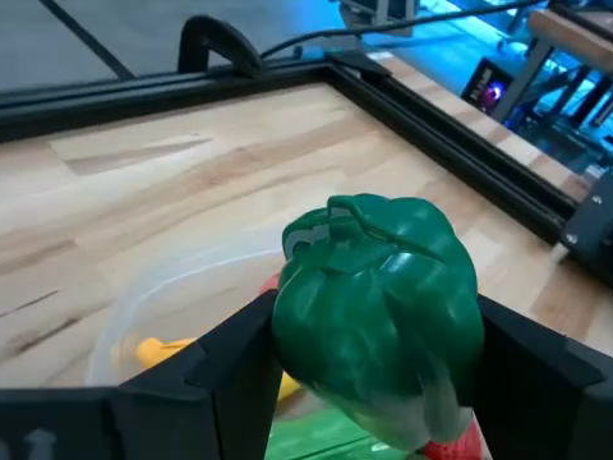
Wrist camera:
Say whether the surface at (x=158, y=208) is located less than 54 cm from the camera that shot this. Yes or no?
Yes
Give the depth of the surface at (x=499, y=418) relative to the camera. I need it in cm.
7.7 cm
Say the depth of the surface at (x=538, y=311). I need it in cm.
30.8 cm
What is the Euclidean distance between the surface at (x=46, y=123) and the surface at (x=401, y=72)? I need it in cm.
45.7 cm
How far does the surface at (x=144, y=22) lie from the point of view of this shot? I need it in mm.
2662 mm
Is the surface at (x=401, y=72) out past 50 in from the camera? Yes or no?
No
